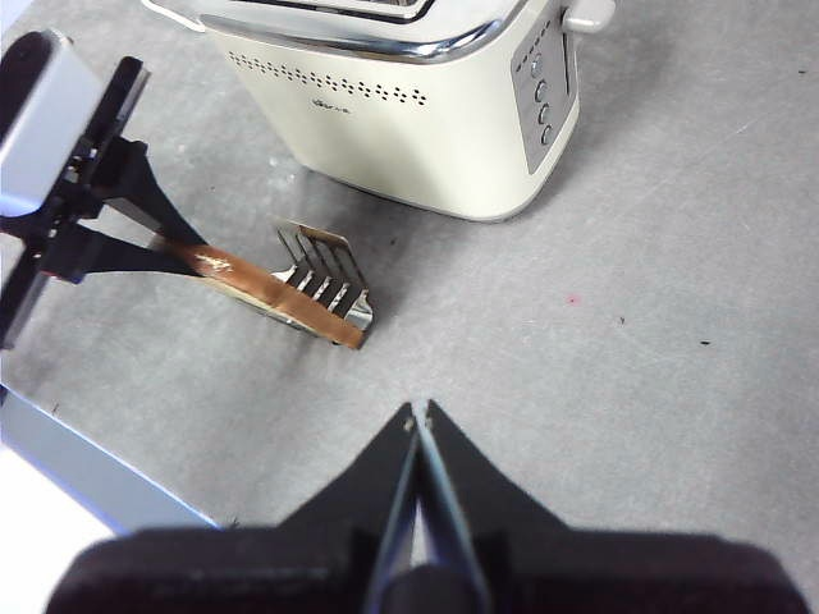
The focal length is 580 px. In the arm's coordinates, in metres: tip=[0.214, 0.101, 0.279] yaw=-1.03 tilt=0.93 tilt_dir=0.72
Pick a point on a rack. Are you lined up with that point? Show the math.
Rack: pixel (326, 283)
Spot straight below the gripper: (521, 581)
Error right in the image ~ -0.144 m
Error up in the image ~ 0.228 m
Image right, in the arm's axes = (cos(yaw), sin(yaw)) = (cos(-1.03), sin(-1.03)) = (0.515, -0.857)
Image up, in the arm's axes = (-sin(yaw), cos(yaw)) = (0.857, 0.515)
Move = error right * image right + error up * image up = -0.144 * (0.515, -0.857) + 0.228 * (0.857, 0.515) = (0.121, 0.241) m
Goal = tip + move = (0.214, 0.101) + (0.121, 0.241) = (0.335, 0.342) m
Length of the move = sqrt(0.121**2 + 0.241**2) = 0.270 m
Lined up (within 0.02 m)? 0.270 >= 0.02, so no
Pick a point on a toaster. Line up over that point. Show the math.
Toaster: pixel (410, 108)
Spot straight below the gripper: (521, 581)
Error right in the image ~ -0.039 m
Error up in the image ~ 0.258 m
Image right, in the arm's axes = (cos(yaw), sin(yaw)) = (cos(-1.03), sin(-1.03)) = (0.515, -0.857)
Image up, in the arm's axes = (-sin(yaw), cos(yaw)) = (0.857, 0.515)
Move = error right * image right + error up * image up = -0.039 * (0.515, -0.857) + 0.258 * (0.857, 0.515) = (0.201, 0.166) m
Goal = tip + move = (0.214, 0.101) + (0.201, 0.166) = (0.415, 0.267) m
Length of the move = sqrt(0.201**2 + 0.166**2) = 0.261 m
Lined up before moving (within 0.02 m)? 0.261 >= 0.02, so no
